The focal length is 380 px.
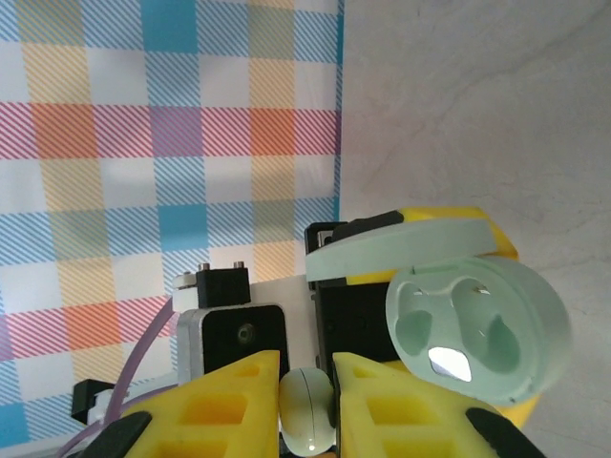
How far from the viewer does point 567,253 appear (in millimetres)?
308

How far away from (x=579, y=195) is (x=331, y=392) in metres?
0.30

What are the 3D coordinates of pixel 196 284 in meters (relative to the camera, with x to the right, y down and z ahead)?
(-0.046, 0.024, 0.165)

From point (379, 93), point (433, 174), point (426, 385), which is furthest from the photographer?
point (379, 93)

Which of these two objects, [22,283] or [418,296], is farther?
[22,283]

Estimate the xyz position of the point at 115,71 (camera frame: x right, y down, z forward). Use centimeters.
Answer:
(-30.7, -26.3, 61.4)

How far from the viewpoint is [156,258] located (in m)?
0.70

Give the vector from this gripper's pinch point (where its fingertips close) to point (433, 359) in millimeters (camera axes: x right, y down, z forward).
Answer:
(40, 5, 23)

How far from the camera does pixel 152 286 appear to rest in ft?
2.33

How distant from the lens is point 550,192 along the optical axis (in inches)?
12.53

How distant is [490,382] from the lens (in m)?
0.10

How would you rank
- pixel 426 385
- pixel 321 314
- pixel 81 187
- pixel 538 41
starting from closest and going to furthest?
pixel 426 385 → pixel 321 314 → pixel 538 41 → pixel 81 187

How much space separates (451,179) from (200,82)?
0.46 m

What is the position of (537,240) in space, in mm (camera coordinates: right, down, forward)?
(212, 10, 334)

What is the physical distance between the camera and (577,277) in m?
0.30

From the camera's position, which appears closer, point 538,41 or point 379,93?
point 538,41

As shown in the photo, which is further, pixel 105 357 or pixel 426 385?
pixel 105 357

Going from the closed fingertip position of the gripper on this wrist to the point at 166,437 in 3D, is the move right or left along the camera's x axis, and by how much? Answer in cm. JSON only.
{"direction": "left", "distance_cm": 2.2}

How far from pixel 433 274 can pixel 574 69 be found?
286mm

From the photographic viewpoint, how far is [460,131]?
413 millimetres

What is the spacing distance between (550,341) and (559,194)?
281mm

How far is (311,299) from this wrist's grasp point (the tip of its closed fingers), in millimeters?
95

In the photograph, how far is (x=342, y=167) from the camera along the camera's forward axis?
710mm

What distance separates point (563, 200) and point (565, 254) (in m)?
0.04

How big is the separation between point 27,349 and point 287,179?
0.57 metres

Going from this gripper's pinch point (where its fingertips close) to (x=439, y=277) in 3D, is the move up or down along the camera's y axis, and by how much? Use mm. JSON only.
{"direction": "up", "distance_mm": 21}

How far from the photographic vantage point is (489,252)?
9.0cm
